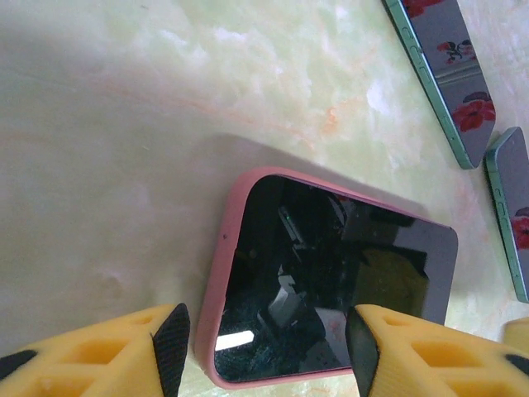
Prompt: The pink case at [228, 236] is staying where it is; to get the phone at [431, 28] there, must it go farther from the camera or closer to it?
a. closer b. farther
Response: a

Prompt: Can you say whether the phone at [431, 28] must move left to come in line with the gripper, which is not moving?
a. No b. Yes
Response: b

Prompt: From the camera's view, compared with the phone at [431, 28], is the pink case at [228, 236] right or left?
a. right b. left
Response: b

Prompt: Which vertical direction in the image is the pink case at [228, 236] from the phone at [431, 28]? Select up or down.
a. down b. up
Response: a

